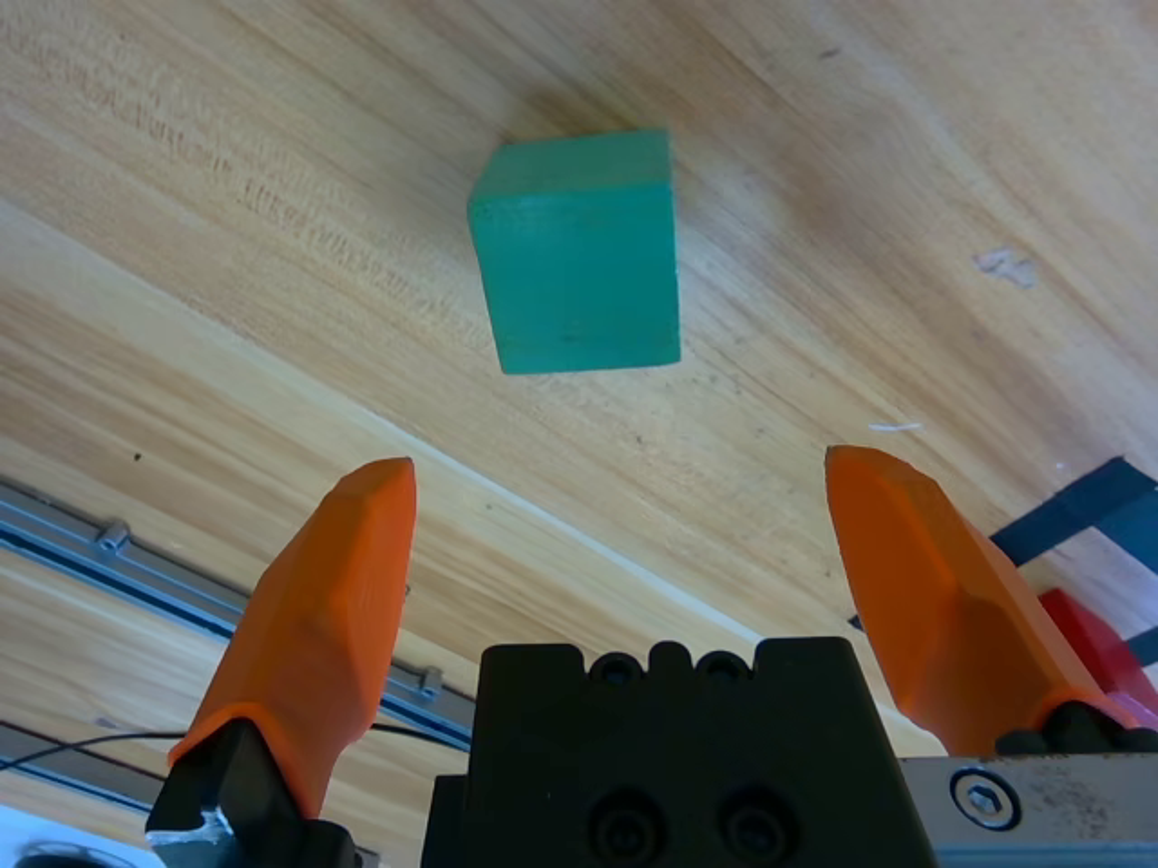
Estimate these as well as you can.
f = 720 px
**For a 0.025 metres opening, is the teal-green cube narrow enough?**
no

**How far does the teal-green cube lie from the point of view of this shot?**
0.137 metres from the camera.

